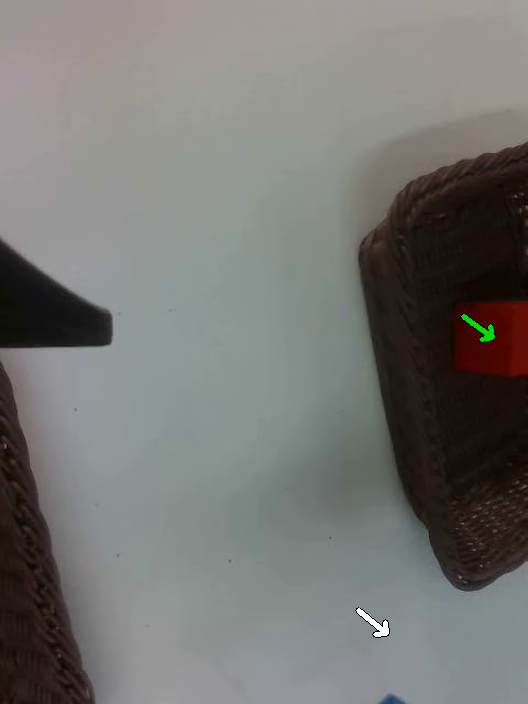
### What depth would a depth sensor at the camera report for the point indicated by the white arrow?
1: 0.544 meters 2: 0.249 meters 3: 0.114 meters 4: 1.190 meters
1

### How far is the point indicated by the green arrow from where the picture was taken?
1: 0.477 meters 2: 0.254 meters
1

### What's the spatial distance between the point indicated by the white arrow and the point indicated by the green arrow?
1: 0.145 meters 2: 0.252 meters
2

